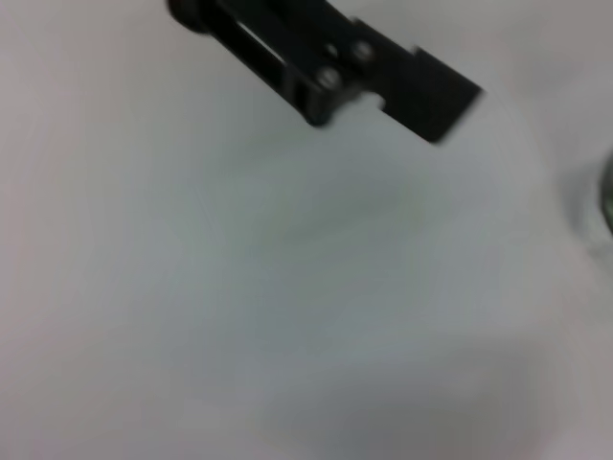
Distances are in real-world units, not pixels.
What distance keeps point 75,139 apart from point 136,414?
11.7 cm

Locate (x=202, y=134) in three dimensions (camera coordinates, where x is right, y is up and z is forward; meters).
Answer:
(-0.047, 0.041, 0.245)

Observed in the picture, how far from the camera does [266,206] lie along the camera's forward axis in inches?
9.14

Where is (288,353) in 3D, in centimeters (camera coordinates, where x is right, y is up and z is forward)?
(-0.9, -4.5, 21.4)

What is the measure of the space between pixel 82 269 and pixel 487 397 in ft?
0.523

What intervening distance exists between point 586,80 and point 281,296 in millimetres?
153

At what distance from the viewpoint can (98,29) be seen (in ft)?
0.867

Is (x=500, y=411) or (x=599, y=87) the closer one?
(x=500, y=411)

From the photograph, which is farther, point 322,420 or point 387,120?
point 387,120

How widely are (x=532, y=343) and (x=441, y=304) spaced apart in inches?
1.36

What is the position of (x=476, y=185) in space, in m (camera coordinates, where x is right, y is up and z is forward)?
(0.065, 0.018, 0.230)

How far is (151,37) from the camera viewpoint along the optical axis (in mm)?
261

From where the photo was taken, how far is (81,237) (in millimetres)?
234

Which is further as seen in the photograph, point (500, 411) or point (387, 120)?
point (387, 120)

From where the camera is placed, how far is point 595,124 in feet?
0.772

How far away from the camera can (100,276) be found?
0.228 metres

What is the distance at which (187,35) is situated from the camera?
0.259 metres

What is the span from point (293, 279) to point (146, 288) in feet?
0.188

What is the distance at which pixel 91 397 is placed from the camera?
0.704ft

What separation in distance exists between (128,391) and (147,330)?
0.023 meters

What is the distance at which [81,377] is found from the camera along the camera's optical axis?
0.712ft
